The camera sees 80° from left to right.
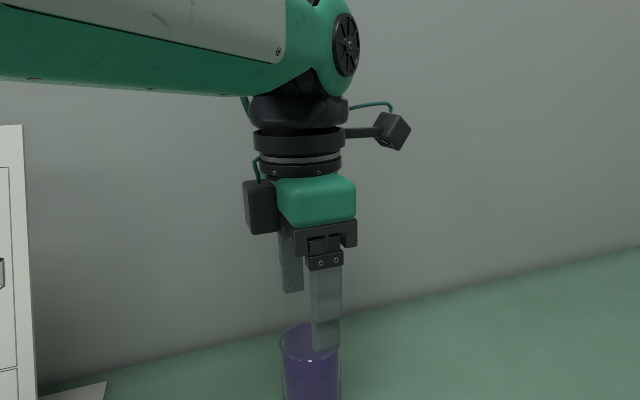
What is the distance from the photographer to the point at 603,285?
537mm

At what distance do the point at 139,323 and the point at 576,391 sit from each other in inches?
17.33

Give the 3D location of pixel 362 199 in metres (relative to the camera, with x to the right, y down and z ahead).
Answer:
(0.051, -0.001, 0.458)

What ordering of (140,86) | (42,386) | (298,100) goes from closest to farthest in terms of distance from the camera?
(140,86) → (298,100) → (42,386)

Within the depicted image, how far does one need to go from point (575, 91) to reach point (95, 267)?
0.621 meters

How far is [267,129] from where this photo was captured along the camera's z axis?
0.901 ft

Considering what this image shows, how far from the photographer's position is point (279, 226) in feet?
0.961

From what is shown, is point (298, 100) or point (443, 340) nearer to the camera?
point (298, 100)

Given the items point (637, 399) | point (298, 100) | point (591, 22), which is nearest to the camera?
point (298, 100)

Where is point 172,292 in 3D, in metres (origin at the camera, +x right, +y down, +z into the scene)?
(-0.158, 0.099, 0.413)

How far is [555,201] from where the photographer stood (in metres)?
0.566

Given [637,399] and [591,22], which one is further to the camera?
[591,22]

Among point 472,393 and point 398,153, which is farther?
point 398,153

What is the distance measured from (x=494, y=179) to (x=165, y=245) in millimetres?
418

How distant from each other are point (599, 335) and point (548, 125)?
26.8cm

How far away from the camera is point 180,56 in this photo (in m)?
0.153

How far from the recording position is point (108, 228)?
373 mm

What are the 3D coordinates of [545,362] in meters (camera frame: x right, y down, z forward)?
(0.235, 0.169, 0.400)

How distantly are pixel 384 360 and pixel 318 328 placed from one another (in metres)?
0.163

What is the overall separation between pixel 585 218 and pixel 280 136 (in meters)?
0.559

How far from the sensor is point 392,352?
422mm

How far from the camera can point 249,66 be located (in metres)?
0.190

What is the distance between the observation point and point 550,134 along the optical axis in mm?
526
